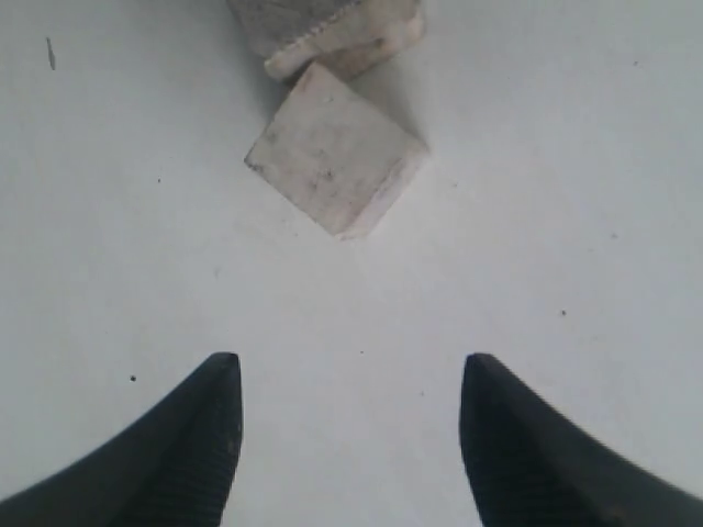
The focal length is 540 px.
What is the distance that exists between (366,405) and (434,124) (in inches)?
4.12

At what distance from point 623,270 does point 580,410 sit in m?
0.049

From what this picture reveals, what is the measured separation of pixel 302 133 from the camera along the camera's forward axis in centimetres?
15.5

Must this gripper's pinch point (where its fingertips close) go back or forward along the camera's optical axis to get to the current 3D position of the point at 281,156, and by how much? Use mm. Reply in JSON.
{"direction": "forward", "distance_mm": 36}

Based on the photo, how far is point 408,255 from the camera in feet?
0.632

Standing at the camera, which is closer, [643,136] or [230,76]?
[643,136]

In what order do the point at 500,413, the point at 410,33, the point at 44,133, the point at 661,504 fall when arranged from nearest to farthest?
1. the point at 661,504
2. the point at 500,413
3. the point at 410,33
4. the point at 44,133

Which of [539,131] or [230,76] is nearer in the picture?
[539,131]

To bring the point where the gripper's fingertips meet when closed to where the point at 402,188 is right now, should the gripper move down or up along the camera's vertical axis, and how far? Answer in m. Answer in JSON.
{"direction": "up", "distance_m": 0.051}

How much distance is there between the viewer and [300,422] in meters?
0.207

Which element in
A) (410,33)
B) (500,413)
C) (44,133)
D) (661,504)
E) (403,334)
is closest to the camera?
(661,504)

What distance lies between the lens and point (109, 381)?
0.226 meters

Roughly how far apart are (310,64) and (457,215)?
7.2 centimetres

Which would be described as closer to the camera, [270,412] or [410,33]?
[410,33]

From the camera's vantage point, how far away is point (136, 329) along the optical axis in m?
0.221

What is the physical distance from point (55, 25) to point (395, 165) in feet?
0.544

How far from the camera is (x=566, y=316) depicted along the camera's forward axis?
0.600 ft

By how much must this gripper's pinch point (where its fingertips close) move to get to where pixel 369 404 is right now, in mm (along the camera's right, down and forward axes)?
(8, 28, 80)

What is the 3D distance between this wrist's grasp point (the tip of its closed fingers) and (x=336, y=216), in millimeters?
51

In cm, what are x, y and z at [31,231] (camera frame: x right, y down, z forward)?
(-13.5, -0.5, 23.1)

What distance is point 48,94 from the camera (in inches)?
8.89

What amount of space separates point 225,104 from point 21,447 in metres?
0.174

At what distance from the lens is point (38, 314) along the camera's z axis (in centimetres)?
23.3

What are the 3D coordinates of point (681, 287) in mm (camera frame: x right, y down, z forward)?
(106, 14, 175)

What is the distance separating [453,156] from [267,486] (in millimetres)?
144

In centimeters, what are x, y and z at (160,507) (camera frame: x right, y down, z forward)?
(-2.5, 3.5, 7.2)

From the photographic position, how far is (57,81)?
0.225 metres
